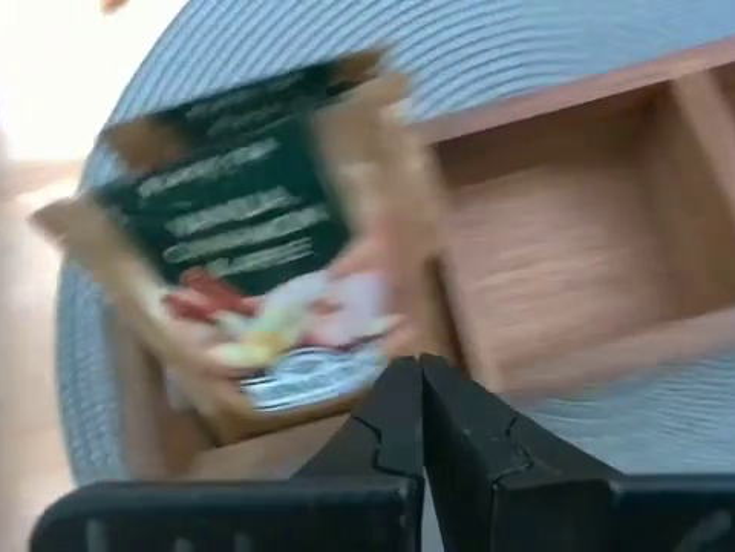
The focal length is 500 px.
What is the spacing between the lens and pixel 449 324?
0.133m

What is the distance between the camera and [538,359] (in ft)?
0.550

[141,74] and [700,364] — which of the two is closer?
[700,364]

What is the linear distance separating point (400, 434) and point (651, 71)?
13.2 cm

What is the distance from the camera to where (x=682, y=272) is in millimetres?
164

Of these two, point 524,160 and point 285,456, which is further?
point 524,160

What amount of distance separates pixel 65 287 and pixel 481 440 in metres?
0.178

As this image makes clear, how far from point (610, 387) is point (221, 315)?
0.129 m

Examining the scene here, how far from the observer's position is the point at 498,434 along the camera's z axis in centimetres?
6.8

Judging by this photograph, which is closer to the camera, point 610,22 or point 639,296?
point 639,296

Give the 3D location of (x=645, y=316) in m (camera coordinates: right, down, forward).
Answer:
(0.095, 0.014, 0.169)

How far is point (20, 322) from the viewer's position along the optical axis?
187 millimetres

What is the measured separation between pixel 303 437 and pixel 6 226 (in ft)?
0.511

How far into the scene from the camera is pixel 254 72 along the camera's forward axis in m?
0.203

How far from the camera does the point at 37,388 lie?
0.181 metres

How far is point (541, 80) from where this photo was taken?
0.193 meters

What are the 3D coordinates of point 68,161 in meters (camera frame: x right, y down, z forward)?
(-0.122, -0.047, 0.201)
